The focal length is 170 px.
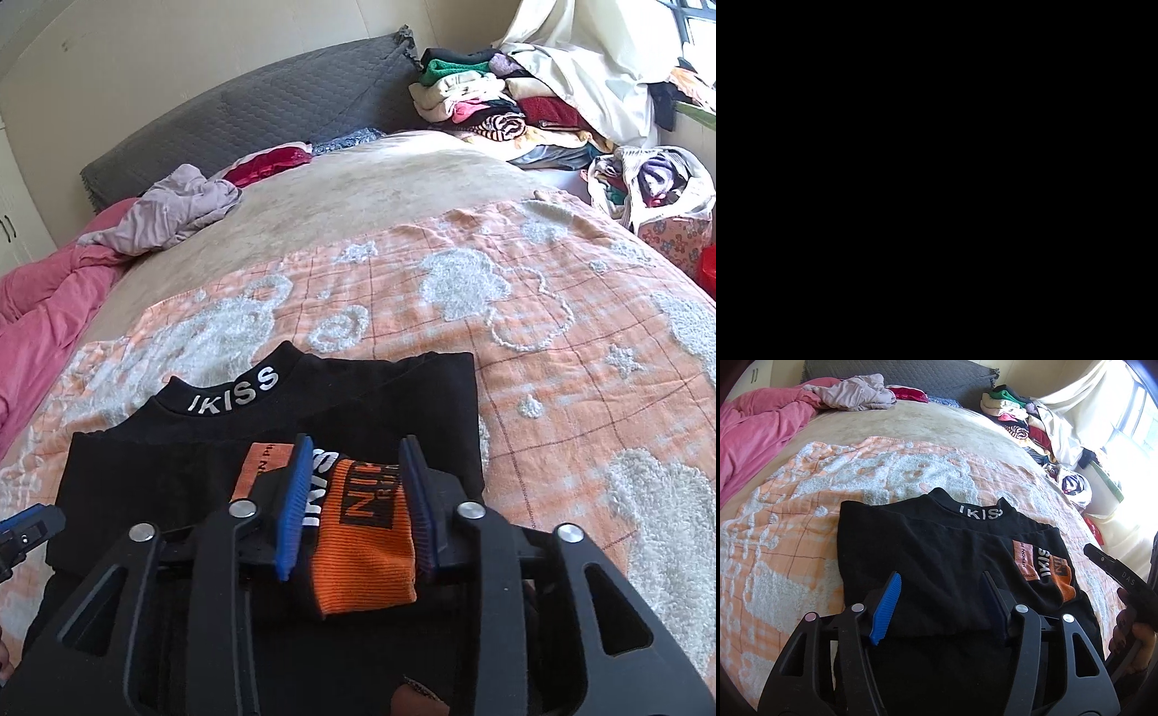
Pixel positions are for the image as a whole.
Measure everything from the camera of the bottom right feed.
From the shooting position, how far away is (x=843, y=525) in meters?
0.173

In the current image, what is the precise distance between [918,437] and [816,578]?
0.487m

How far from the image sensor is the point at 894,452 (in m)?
0.350

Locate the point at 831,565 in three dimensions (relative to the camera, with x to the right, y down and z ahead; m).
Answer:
(-0.123, 0.035, 0.163)

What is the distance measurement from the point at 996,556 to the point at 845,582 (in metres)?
0.181

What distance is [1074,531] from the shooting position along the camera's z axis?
14.63 inches

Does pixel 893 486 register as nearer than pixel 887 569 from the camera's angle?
No

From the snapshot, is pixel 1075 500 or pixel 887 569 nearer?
pixel 887 569

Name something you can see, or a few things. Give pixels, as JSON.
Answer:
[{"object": "pink quilt", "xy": [758, 425]}]

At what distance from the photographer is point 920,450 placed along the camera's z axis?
39.0 centimetres

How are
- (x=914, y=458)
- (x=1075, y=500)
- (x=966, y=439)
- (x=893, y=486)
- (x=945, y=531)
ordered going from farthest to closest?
(x=1075, y=500)
(x=966, y=439)
(x=914, y=458)
(x=893, y=486)
(x=945, y=531)

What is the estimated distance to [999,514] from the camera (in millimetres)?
290

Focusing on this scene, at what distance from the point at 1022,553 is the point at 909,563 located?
0.561ft

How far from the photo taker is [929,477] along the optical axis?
1.031ft

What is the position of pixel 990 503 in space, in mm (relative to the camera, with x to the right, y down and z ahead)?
(101, -62, 319)

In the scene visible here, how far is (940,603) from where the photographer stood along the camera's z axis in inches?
5.84

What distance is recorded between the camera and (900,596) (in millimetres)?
143

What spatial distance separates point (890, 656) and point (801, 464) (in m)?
0.370
